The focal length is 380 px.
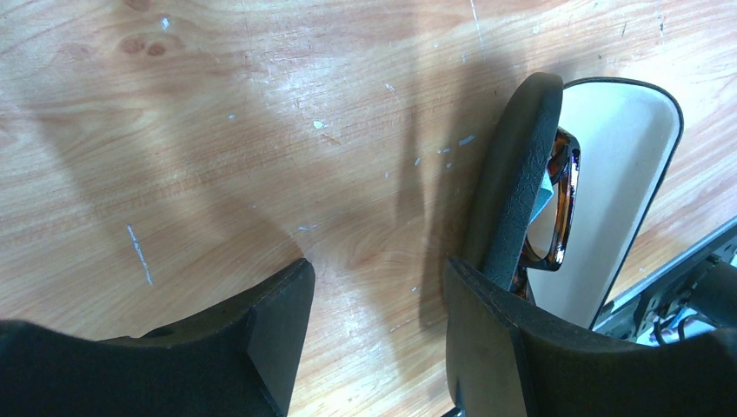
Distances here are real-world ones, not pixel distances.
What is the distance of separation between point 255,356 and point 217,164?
6.3 centimetres

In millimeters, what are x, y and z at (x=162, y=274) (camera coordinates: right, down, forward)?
(-71, 21, 124)

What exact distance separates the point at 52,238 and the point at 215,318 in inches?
2.42

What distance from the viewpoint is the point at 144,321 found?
0.128 m

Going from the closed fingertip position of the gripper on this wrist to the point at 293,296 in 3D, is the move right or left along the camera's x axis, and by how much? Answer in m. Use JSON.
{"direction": "left", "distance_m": 0.025}

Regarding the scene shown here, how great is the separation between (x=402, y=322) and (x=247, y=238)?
0.104 meters

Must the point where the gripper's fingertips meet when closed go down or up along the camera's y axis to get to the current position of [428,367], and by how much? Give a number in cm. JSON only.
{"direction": "down", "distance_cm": 7.9}

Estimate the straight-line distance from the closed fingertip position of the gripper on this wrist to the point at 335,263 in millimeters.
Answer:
19

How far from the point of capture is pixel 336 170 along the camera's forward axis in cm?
14.0

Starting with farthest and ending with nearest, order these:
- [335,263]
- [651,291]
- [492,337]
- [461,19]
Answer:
1. [651,291]
2. [335,263]
3. [461,19]
4. [492,337]

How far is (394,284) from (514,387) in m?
0.117

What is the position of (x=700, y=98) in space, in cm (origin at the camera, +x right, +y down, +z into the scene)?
(22.8, -8.0, 25.9)

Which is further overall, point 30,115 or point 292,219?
point 292,219

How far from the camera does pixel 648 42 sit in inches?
7.91

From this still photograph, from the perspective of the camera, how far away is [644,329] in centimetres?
41.8

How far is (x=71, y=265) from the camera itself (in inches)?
4.28

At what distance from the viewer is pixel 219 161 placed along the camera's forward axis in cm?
11.7

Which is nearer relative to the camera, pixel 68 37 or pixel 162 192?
pixel 68 37

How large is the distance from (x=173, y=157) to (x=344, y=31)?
0.065 metres

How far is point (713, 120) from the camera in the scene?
0.286 meters

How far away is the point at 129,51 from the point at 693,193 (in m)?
0.420

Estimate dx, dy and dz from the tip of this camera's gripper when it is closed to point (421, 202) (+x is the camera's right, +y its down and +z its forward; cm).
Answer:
(2.2, -2.3, 1.9)

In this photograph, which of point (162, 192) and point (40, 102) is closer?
point (40, 102)

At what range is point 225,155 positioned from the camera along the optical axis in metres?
0.117

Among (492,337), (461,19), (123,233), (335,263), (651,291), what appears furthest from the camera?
(651,291)

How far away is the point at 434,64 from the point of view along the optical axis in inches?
5.53

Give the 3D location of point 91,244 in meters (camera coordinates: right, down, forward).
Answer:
(-0.084, 0.009, 0.109)
